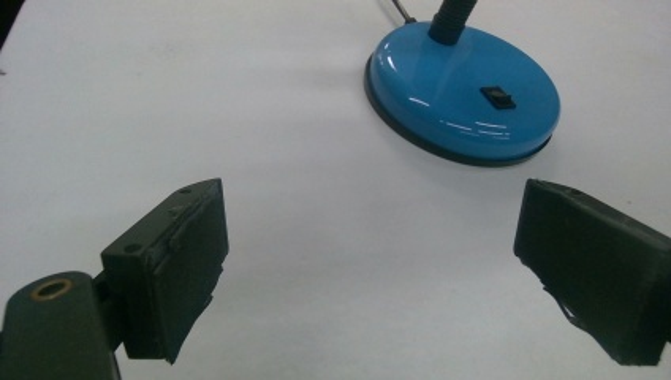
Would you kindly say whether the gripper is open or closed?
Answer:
The gripper is open, with a wide gap between its two jaws.
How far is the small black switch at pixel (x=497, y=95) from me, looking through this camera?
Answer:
Roughly 22.7 centimetres
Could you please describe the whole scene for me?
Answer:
Two dark gripper jaws reach in from the lower left and right over a plain white surface. Near the top right is a glossy round blue base with a black switch, a dark stem rising out of frame and a cable behind it. The rest of the surface is mostly empty.
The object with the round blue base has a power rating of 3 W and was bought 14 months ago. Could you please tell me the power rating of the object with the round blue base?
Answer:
Its power rating is 3 W.
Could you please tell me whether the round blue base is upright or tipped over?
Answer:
It is upright.
